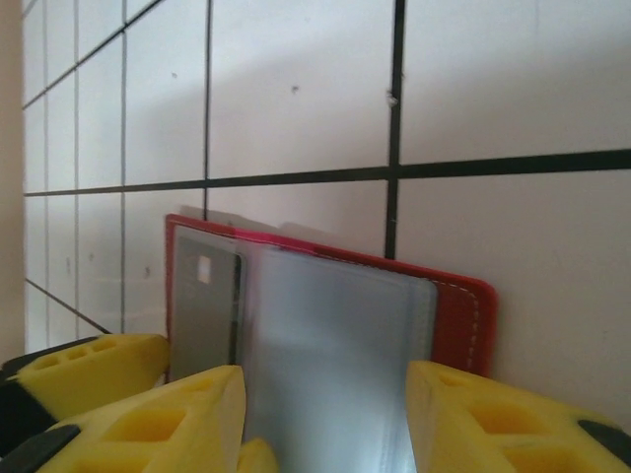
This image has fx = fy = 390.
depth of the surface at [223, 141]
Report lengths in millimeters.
168
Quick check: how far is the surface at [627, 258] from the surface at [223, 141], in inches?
5.7
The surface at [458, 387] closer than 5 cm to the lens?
No
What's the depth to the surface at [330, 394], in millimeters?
116
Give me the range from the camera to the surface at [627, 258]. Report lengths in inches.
2.9
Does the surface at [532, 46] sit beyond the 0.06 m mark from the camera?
Yes
